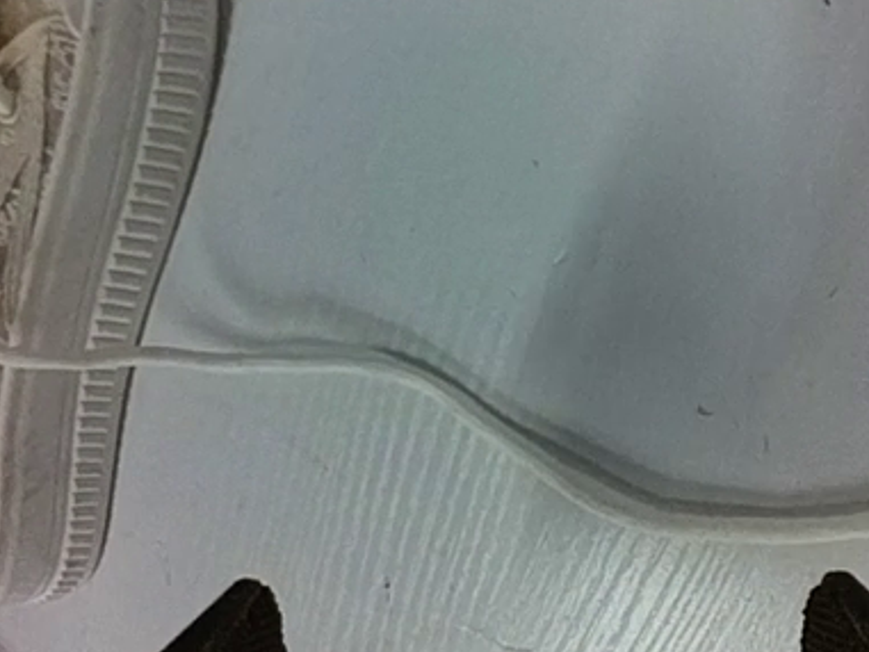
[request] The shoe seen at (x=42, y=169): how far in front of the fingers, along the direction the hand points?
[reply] 95 mm.
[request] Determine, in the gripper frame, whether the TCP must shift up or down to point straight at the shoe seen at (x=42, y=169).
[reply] Up.
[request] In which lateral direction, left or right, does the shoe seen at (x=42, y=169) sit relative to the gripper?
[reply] Left.
